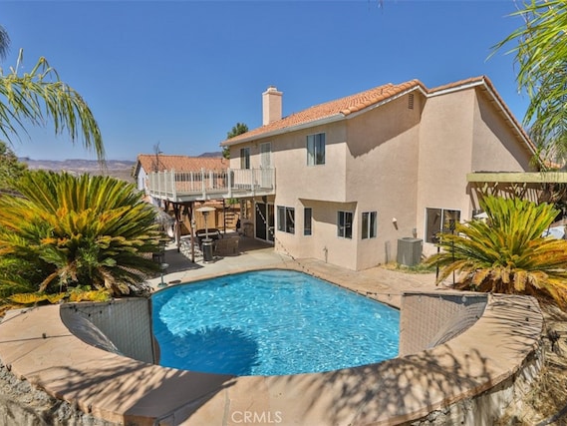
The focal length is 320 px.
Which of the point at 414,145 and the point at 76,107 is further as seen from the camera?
the point at 414,145

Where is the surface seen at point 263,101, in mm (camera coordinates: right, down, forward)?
(-1445, -8167, 23121)

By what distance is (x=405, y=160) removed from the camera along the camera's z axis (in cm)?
1552

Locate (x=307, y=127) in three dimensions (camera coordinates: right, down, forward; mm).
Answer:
(1183, -4211, 15506)

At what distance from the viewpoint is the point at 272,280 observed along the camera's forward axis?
46.8 feet

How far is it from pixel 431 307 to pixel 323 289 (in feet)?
24.1

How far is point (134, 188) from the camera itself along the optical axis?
7.87 meters

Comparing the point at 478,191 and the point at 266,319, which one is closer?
the point at 266,319

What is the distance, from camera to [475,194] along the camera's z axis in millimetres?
14061

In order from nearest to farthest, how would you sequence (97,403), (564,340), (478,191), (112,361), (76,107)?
1. (97,403)
2. (112,361)
3. (76,107)
4. (564,340)
5. (478,191)

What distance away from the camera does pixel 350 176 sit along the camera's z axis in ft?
45.9

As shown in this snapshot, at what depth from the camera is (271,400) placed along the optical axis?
2.66 m

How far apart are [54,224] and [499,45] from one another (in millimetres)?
6951

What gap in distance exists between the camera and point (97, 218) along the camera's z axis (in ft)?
20.1

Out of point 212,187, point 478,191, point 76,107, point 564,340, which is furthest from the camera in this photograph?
point 212,187

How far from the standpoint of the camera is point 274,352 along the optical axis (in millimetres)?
8776

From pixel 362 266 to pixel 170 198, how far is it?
10.2 m

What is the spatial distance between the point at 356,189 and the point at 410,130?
4411 mm

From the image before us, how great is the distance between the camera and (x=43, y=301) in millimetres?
5492

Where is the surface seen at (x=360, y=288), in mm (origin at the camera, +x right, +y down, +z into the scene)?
(2985, 2938, 12241)

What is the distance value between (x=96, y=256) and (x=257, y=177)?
44.2 feet

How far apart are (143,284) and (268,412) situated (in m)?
5.52

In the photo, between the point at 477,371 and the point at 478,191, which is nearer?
the point at 477,371
